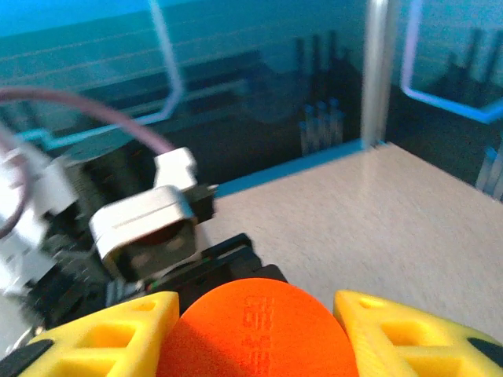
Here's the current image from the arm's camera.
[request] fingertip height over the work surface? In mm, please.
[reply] 340 mm.
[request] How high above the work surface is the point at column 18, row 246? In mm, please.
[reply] 201 mm.
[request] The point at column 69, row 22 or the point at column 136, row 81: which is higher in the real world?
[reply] The point at column 69, row 22.
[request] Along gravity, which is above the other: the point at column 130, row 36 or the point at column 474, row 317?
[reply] The point at column 130, row 36.
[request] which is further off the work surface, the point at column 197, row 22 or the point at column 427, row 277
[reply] The point at column 197, row 22.
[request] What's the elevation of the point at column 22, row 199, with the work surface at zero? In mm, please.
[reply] 297 mm.
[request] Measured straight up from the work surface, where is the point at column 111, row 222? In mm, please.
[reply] 343 mm.
